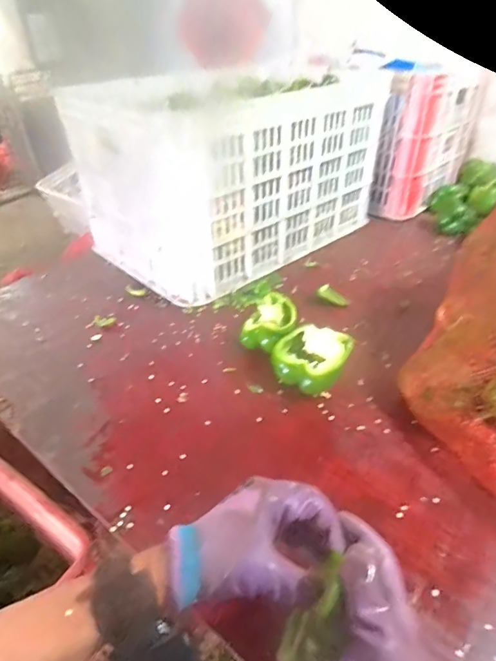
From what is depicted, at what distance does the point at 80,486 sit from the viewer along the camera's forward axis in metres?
0.44

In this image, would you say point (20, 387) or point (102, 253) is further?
point (102, 253)

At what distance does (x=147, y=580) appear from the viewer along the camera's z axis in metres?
0.27

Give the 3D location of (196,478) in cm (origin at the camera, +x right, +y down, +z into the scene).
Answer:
(-5.2, 15.2, 44.4)

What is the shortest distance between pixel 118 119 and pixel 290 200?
1.105 feet

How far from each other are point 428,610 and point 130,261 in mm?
660

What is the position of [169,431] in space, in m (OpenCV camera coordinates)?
(-0.090, 0.116, 0.494)

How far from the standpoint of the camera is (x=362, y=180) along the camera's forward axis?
0.89 m

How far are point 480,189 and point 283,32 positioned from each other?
1025 mm

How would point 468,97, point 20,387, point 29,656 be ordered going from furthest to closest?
point 468,97 > point 20,387 > point 29,656

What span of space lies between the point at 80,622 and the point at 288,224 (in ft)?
2.18

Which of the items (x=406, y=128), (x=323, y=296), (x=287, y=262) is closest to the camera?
(x=323, y=296)

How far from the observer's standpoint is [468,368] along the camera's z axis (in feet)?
1.62

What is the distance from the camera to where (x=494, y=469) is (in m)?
0.42

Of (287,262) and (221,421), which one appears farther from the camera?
(287,262)

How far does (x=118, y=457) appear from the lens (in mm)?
465

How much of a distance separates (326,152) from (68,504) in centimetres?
84.2

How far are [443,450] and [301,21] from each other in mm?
1612

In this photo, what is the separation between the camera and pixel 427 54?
125.6 cm

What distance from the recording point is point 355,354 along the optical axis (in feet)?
1.88

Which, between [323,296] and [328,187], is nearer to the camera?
[323,296]

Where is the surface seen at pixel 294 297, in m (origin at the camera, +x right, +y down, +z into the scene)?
(0.077, -0.054, 0.715)

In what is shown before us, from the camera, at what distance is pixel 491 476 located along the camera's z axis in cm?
42.0
